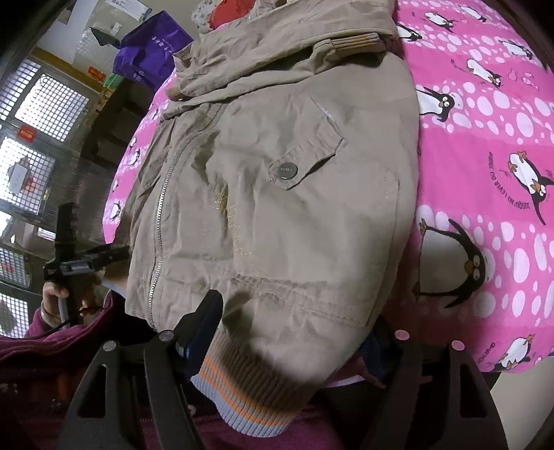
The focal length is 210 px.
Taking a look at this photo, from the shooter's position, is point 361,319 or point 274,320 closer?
point 361,319

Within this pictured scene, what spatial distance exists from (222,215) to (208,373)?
116mm

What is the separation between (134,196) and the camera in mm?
304

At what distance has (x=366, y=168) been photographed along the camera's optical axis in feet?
0.376

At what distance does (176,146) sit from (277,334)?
0.705 ft

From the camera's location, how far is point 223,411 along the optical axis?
9.3cm

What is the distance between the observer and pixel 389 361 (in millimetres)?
65

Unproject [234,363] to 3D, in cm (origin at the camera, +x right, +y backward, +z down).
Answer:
(-2.4, -9.8, 6.8)

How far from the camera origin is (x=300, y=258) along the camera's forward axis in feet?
0.405

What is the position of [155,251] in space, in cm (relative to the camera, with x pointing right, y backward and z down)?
(-12.1, -18.3, 1.4)

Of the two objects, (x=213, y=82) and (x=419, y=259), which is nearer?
(x=419, y=259)

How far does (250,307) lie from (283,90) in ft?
0.663

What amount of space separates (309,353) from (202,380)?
0.255 feet

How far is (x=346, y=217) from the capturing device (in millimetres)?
112

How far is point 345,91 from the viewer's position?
0.150 meters

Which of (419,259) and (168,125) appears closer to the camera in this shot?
(419,259)

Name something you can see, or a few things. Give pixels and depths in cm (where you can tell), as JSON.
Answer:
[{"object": "purple bag", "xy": [152, 48]}, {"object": "jacket", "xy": [294, 208], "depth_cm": 14.1}, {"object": "bedspread", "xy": [485, 173]}, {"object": "ribbed hem", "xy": [249, 388], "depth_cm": 8.8}]

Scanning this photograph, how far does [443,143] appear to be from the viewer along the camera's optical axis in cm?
11.3
